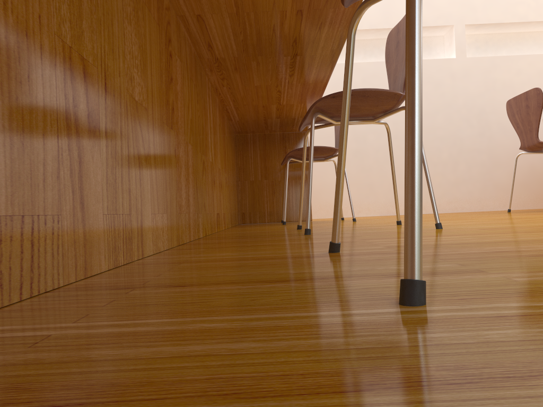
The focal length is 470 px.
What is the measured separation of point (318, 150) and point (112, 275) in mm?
1965

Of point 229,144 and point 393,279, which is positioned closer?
point 393,279

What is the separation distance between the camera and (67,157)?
0.50 meters

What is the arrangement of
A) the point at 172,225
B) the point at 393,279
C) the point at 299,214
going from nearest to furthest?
the point at 393,279 → the point at 172,225 → the point at 299,214

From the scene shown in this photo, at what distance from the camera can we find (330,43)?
1.39 metres

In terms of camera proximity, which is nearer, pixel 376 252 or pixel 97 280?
pixel 97 280

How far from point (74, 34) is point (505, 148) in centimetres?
375

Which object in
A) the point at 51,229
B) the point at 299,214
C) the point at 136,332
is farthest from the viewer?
the point at 299,214

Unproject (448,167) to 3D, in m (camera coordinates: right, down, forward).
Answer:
(1.38, -0.28, 3.66)

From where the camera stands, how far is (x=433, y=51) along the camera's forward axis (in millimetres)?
3898

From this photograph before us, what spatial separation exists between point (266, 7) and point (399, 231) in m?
0.65

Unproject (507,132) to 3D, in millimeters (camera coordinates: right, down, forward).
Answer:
(1841, -552, 3664)

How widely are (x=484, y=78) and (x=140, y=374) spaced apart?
4017 millimetres

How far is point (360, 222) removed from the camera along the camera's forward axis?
7.03ft

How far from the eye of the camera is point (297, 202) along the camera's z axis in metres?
2.89

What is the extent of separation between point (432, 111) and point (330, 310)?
12.0ft

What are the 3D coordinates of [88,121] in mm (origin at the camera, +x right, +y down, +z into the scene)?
(-218, -98, 561)

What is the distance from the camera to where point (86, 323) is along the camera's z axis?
0.98 ft

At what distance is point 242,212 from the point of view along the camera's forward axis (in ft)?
9.49

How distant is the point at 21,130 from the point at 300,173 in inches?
99.3

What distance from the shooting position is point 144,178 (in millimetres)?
794

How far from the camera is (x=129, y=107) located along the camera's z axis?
73cm

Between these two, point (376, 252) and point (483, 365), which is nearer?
point (483, 365)
